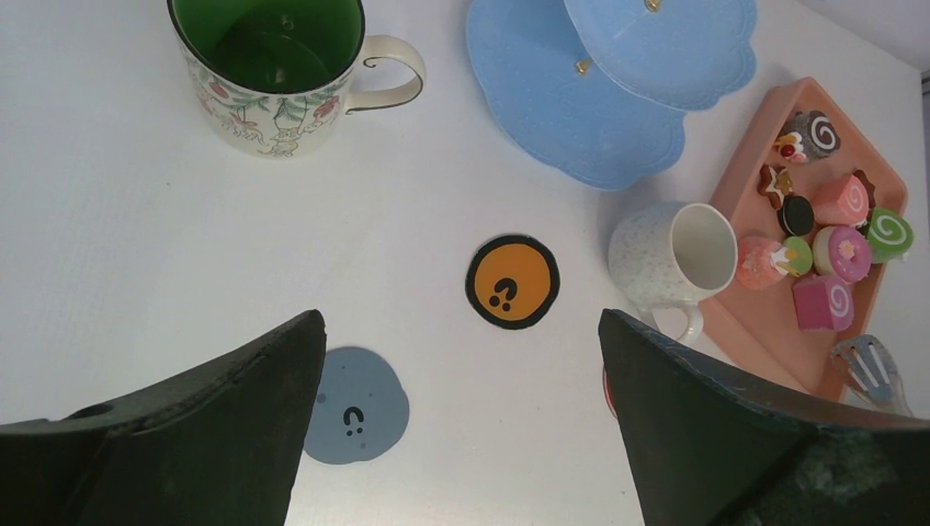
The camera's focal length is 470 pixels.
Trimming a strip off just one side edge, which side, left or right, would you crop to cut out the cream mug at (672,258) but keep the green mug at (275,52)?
right
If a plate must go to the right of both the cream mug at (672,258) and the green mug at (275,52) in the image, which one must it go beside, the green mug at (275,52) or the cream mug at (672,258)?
the cream mug
